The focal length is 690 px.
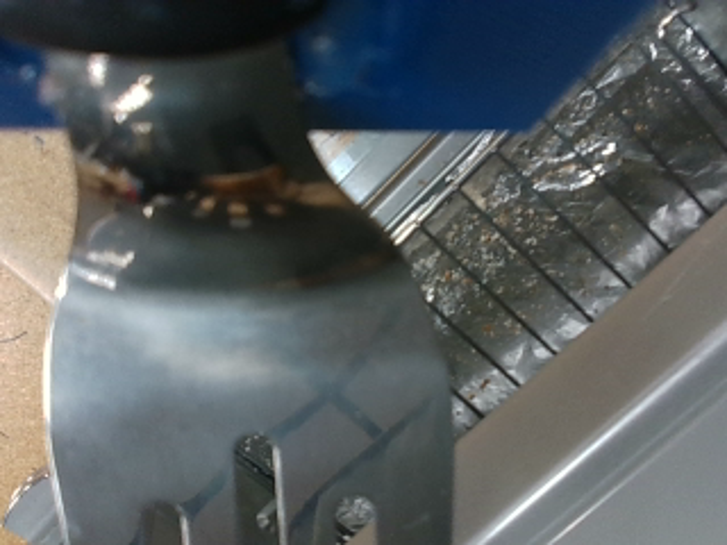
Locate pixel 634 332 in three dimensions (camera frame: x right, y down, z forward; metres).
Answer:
(0.053, 0.013, 0.142)

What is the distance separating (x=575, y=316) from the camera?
0.313 m

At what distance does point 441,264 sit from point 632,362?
0.162 meters

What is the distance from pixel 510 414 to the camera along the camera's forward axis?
0.494 feet

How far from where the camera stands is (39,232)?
1.208 ft

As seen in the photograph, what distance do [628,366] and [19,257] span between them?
334mm

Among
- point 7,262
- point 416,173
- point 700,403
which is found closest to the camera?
point 700,403

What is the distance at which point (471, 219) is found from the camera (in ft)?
0.966

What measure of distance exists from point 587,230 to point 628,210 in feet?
0.064

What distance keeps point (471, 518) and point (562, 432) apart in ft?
0.087

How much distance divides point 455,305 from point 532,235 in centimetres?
4.6

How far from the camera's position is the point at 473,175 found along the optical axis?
0.935 feet

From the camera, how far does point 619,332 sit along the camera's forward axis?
0.471ft

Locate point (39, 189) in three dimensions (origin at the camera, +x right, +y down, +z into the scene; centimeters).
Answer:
(-17.2, -4.1, 36.1)

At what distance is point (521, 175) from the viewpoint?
29.3 centimetres

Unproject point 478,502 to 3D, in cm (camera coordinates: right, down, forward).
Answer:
(2.2, 4.9, 14.7)

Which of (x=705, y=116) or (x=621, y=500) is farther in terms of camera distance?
(x=705, y=116)

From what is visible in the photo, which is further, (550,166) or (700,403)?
(550,166)

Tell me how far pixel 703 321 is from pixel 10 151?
1.110ft

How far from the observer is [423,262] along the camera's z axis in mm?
297

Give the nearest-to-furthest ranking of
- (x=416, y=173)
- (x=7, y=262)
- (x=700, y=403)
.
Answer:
(x=700, y=403)
(x=416, y=173)
(x=7, y=262)

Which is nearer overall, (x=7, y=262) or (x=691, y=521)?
(x=691, y=521)

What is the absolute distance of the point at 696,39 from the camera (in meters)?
0.278
